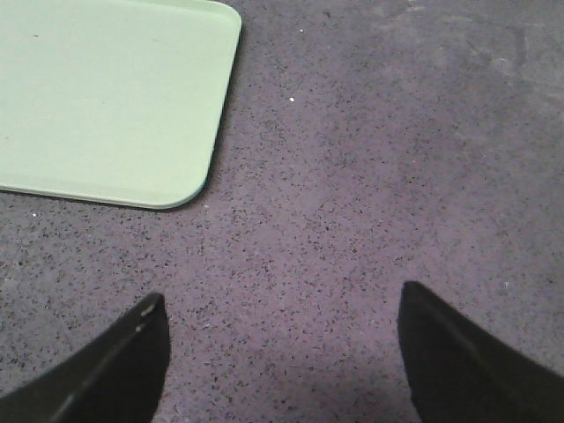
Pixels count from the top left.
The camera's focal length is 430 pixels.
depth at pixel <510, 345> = 28.7cm.
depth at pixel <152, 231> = 31.4cm.
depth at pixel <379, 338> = 28.2cm.
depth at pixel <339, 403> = 25.8cm.
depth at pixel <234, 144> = 36.7cm.
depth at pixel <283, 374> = 26.5cm.
